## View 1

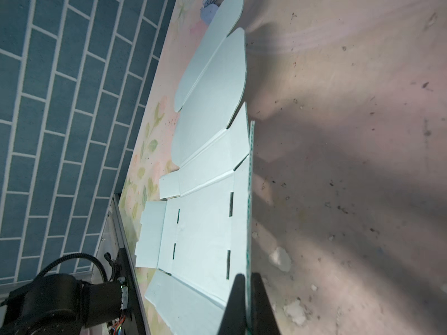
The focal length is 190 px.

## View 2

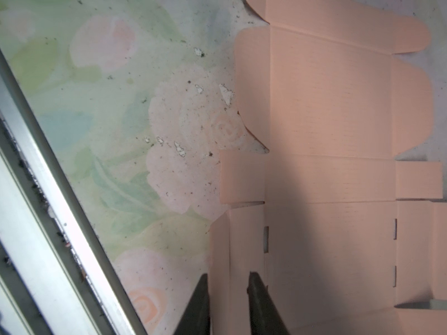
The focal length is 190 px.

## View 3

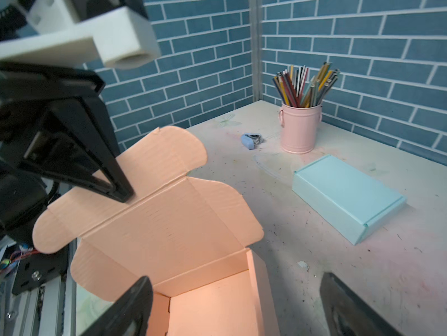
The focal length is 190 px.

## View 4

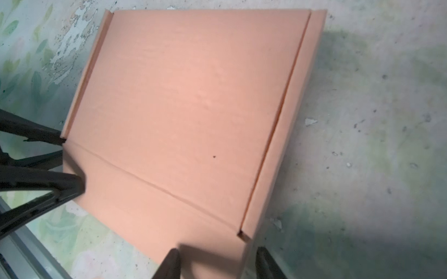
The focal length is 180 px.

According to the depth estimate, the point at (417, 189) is 3.8 inches from the camera.
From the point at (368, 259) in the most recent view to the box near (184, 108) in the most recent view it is 4.8 inches.
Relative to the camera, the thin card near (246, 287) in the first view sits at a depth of 3.2 inches.
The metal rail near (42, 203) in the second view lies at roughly 4.7 inches from the camera.
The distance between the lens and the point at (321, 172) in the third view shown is 14.3 inches.
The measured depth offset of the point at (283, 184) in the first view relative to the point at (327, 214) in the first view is 1.3 inches.
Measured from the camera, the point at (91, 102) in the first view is 20.2 inches away.
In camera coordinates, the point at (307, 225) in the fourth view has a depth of 4.2 inches.
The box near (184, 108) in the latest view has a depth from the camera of 4.1 inches.
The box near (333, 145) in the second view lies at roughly 6.9 inches from the camera.
